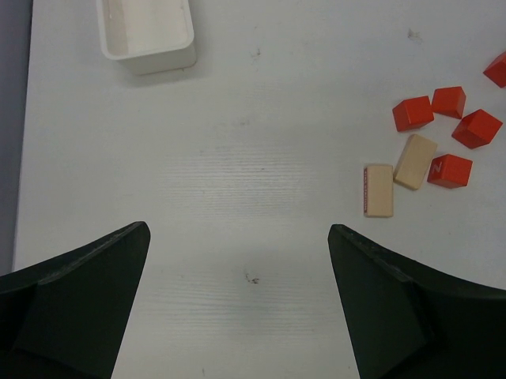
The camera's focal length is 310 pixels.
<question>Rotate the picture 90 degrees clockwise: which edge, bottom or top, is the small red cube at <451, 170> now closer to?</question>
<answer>bottom</answer>
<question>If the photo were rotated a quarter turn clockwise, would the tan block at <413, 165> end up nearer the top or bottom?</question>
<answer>bottom</answer>
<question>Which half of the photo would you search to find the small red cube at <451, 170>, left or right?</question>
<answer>right</answer>
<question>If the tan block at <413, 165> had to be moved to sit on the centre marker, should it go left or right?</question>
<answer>left</answer>
